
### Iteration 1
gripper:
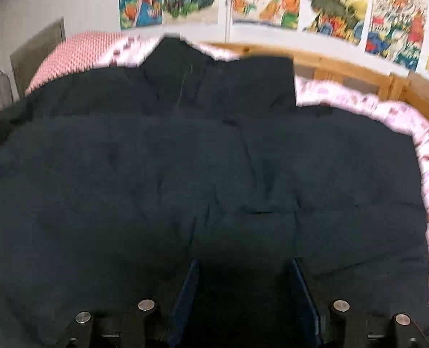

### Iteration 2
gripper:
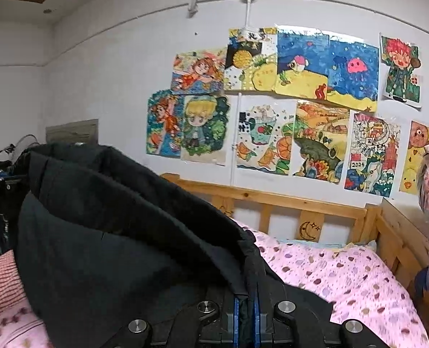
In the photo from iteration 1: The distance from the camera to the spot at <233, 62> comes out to 0.300 m.
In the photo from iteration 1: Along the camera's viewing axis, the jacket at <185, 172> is 0.159 m out.
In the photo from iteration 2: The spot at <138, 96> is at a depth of 1.248 m.
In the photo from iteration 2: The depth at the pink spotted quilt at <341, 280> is 0.408 m.
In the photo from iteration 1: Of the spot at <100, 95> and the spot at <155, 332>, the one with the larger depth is the spot at <100, 95>.
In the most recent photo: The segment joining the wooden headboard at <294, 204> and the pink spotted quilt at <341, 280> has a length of 0.570 m.
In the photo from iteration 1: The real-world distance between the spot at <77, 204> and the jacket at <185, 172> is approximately 0.085 m.
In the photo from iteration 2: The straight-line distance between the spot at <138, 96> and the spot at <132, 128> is 0.199 m.
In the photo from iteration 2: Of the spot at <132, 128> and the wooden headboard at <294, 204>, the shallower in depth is the wooden headboard at <294, 204>.
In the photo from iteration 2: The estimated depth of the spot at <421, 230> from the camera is 0.474 m.
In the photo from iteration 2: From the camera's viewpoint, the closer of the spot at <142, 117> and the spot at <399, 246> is the spot at <399, 246>.
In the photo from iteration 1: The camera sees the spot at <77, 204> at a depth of 0.140 m.
